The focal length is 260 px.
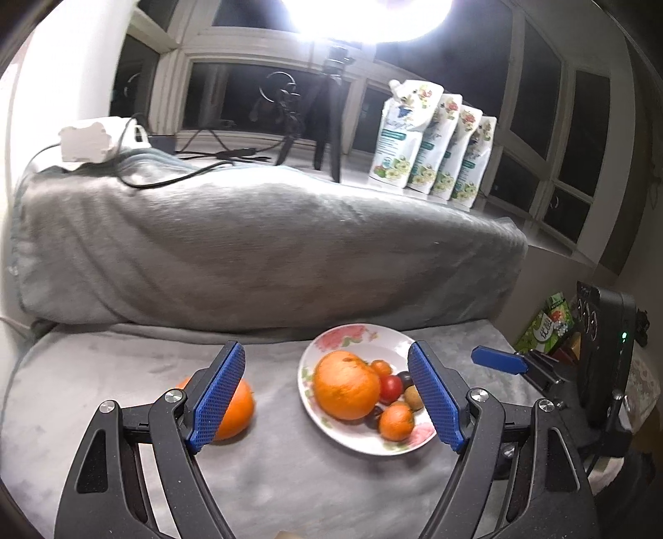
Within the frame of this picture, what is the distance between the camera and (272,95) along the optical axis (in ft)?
2.594

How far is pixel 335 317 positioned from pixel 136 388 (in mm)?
261

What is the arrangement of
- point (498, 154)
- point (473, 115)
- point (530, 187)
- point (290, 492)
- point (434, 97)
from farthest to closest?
point (530, 187) → point (498, 154) → point (473, 115) → point (434, 97) → point (290, 492)

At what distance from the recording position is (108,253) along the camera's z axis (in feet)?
0.643

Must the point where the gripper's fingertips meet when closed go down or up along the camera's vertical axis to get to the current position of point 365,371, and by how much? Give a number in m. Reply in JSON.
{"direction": "down", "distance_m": 0.055}

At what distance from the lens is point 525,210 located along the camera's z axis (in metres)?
1.420

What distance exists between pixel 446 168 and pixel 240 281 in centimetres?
45.6

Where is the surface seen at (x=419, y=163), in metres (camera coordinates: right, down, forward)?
(0.184, -0.223, 0.448)

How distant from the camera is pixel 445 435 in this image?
68 mm

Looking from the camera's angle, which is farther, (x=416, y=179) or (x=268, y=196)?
(x=416, y=179)

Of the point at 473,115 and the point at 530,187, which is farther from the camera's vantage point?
the point at 530,187

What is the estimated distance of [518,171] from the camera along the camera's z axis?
1.212 m

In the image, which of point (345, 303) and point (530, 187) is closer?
point (345, 303)

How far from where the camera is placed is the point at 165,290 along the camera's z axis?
236mm

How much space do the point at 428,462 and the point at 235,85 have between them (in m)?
1.146

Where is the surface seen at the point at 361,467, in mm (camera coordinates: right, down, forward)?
(34, 186, 195)

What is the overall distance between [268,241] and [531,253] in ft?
1.704

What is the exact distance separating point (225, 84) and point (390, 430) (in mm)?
1091

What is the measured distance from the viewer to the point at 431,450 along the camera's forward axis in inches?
8.47

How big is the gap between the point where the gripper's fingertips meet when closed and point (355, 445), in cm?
13.7

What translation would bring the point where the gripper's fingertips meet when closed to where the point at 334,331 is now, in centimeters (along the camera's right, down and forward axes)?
(0.9, 3.5, 18.3)

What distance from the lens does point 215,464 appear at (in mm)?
168

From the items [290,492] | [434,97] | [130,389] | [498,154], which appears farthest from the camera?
[498,154]

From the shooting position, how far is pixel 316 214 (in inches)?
9.49

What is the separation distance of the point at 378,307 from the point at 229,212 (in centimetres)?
22.4

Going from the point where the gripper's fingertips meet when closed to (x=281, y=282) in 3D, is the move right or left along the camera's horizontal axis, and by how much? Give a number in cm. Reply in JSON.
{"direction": "left", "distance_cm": 4.7}

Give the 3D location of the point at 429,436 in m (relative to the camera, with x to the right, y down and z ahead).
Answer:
(0.104, 0.162, 0.205)
